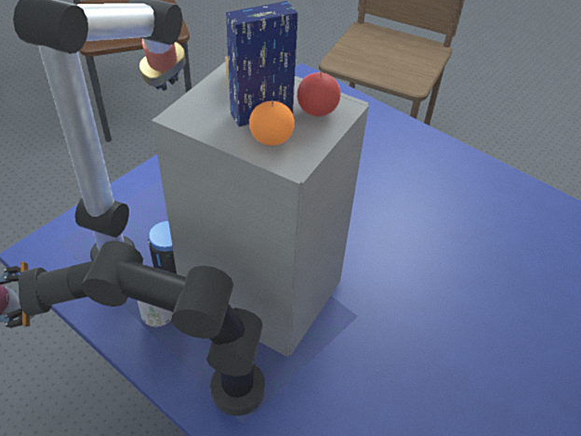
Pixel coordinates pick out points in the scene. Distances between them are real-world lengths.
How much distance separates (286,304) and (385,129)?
83.8 centimetres

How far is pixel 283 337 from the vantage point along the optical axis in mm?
1197

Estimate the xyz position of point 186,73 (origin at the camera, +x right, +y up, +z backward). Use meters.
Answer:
(-0.444, 0.614, -2.541)

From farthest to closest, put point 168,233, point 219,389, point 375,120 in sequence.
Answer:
point 375,120
point 168,233
point 219,389

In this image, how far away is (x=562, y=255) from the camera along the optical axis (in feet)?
4.792

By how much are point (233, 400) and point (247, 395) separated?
2.8cm

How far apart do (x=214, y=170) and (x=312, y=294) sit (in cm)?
37.0

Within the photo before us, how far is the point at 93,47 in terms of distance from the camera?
2.333 m

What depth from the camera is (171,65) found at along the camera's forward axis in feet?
4.191

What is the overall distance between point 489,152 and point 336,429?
189.9 cm

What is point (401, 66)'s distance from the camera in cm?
232.5

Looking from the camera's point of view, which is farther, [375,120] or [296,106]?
[375,120]

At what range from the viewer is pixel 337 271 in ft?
4.325

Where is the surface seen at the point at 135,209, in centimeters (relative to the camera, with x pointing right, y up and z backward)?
(-39.4, 2.1, -151.0)

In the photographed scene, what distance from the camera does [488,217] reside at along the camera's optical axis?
5.053ft

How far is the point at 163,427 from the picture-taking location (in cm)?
177.5

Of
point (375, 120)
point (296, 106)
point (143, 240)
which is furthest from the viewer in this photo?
point (375, 120)

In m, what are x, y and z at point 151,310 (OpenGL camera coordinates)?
(-0.285, -0.189, -1.225)

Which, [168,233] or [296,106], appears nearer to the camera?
[296,106]

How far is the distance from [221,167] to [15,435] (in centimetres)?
127.5

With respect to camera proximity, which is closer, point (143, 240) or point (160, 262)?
point (160, 262)

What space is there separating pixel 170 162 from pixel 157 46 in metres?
0.319

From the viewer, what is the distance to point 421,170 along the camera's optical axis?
1653 mm
